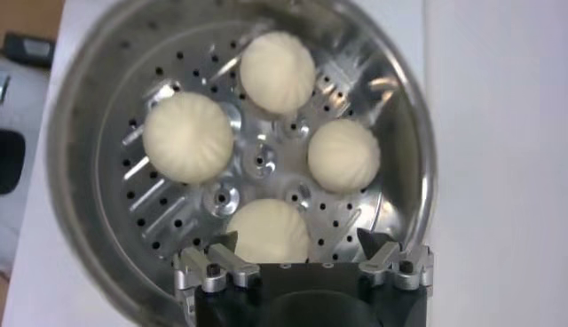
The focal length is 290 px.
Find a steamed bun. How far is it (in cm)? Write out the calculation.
Pixel: (188, 133)
Opposite edges: (188, 92), (188, 182)
Apparent span = 182 − 92 = 90 px
Physical span ≈ 7.5 cm
Distance = focal length × physical span / apparent span = 290 × 7.5 / 90 = 24.2 cm
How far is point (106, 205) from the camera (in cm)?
24.1
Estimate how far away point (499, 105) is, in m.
0.578
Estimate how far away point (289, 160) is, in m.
0.295
